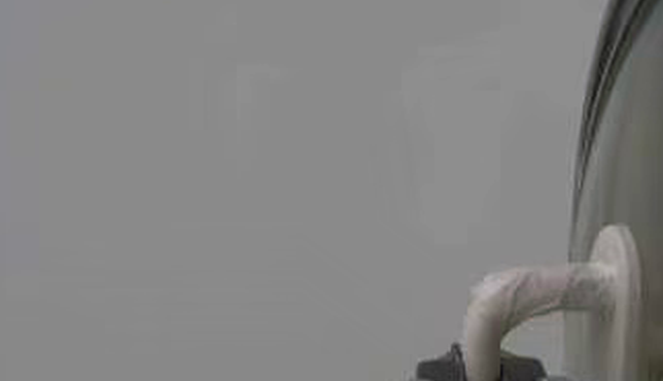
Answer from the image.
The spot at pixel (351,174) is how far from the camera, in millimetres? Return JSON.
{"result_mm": 547}

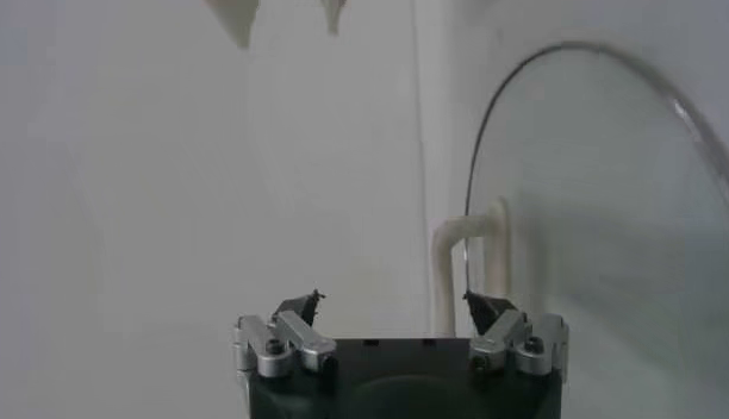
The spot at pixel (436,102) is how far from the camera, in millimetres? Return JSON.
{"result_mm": 501}

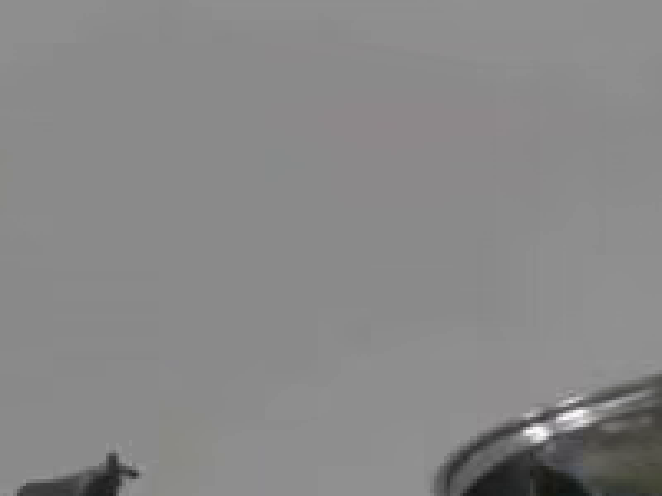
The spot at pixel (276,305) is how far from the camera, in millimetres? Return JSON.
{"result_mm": 691}

